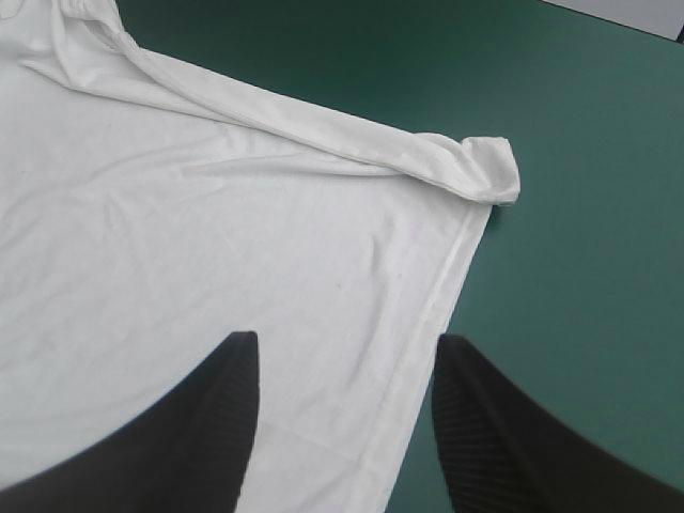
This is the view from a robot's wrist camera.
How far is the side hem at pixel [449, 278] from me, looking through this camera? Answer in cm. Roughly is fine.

42

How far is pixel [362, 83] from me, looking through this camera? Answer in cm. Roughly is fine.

51

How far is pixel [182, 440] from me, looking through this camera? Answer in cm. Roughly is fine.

8

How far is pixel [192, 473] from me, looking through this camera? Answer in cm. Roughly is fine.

7

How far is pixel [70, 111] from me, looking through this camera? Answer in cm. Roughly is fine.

50

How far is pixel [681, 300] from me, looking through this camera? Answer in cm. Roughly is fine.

42

